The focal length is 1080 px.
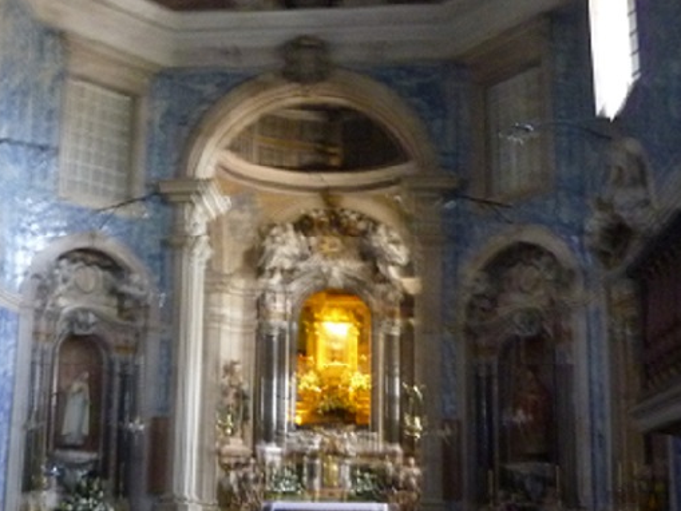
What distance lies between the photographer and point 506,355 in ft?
54.2

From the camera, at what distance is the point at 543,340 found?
16.0m

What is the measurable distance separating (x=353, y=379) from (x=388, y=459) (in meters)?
1.93

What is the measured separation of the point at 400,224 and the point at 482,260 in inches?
157

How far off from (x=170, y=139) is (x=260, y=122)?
3.51 meters

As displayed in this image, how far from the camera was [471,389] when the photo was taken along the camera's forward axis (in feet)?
54.4

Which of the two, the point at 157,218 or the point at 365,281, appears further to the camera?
the point at 365,281

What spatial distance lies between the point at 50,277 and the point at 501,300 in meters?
6.85

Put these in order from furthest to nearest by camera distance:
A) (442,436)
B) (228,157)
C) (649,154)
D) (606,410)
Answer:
(228,157) → (442,436) → (606,410) → (649,154)

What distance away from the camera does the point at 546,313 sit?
52.0ft

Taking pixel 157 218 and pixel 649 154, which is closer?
pixel 649 154

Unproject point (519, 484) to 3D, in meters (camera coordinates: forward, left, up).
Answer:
(15.70, -2.58, -3.32)

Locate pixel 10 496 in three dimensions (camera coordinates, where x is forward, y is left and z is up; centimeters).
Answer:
(1465, 461, -337)

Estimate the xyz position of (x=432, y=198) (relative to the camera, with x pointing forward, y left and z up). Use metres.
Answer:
(17.20, -1.44, 0.89)

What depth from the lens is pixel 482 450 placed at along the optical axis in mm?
16337

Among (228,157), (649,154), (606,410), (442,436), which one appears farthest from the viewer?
(228,157)

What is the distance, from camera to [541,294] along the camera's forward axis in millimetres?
16033

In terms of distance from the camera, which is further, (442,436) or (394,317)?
(394,317)

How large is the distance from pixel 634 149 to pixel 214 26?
851 cm

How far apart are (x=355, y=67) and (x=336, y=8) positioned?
1030mm

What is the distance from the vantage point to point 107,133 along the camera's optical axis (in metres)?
17.4

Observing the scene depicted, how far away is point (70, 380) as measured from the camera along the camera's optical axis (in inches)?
648

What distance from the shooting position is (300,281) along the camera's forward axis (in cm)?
2034
